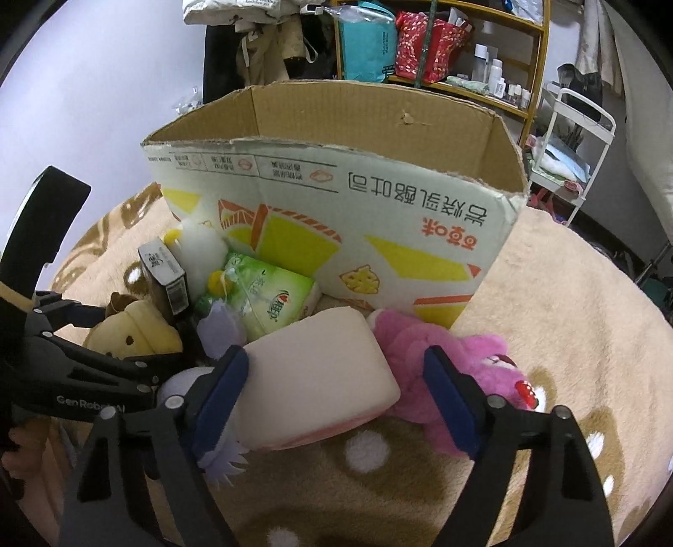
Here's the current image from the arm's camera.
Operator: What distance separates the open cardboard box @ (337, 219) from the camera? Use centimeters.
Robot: around 12.2 centimeters
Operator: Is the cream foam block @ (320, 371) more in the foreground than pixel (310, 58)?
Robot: yes
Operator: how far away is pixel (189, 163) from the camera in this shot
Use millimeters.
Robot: around 130 millimeters
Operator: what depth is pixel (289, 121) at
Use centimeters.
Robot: around 23.3 centimeters
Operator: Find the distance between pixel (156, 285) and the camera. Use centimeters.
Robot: around 13.8 centimeters
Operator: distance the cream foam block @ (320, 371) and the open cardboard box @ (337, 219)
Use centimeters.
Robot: around 6.9 centimeters
